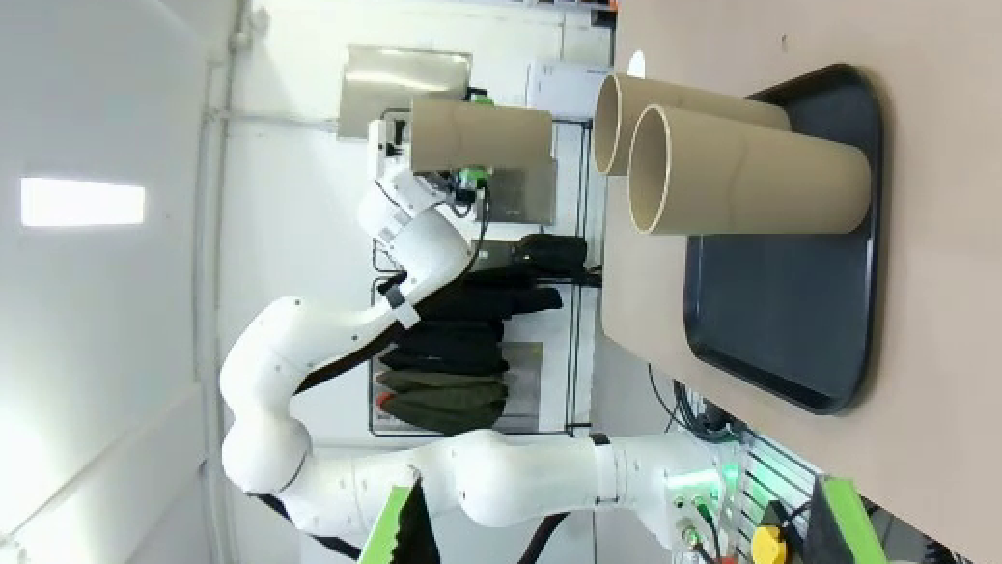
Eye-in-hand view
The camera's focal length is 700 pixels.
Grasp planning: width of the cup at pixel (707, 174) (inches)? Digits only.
2.8
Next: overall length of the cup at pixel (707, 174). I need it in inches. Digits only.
6.7
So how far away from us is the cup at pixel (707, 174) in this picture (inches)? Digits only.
16.5
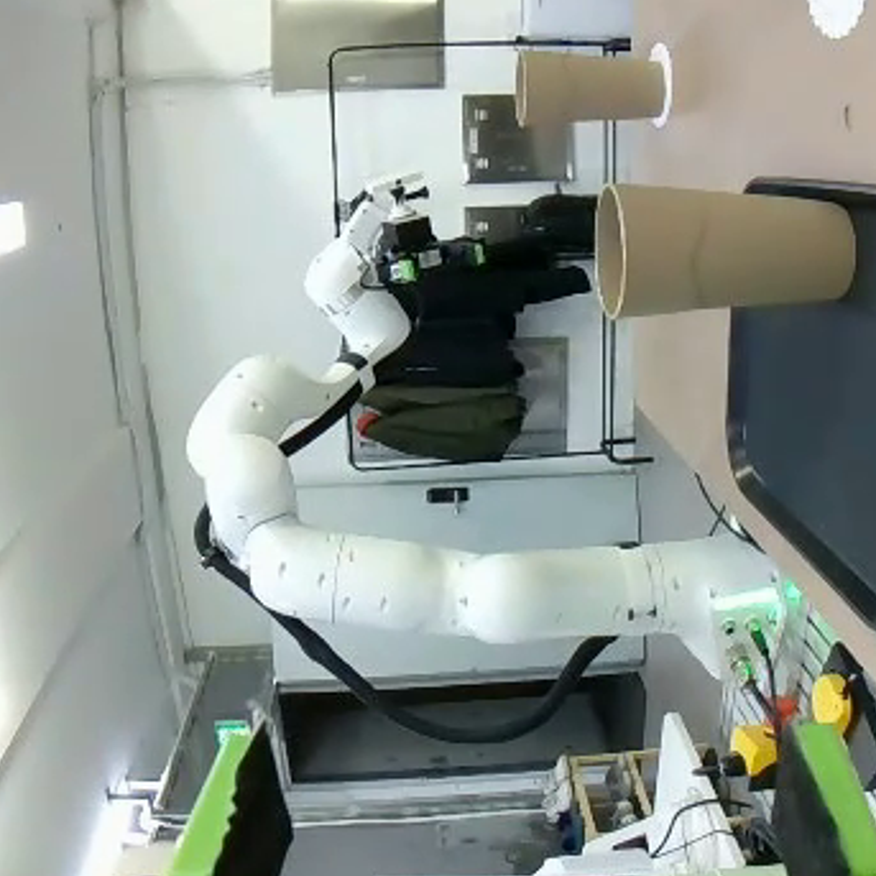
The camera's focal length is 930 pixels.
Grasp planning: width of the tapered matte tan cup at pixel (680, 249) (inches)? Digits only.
2.8
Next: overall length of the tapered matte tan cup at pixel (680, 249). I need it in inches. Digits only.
6.7
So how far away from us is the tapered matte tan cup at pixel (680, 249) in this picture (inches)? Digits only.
21.0
